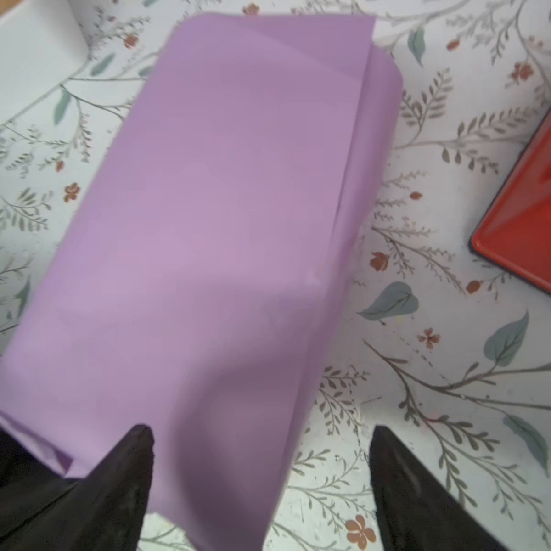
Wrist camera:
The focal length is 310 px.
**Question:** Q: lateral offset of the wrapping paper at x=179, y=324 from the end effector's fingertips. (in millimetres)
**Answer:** left: 33 millimetres

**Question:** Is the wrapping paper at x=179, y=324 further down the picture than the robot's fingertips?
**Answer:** no

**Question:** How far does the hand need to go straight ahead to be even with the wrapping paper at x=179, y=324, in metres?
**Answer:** ~0.038 metres

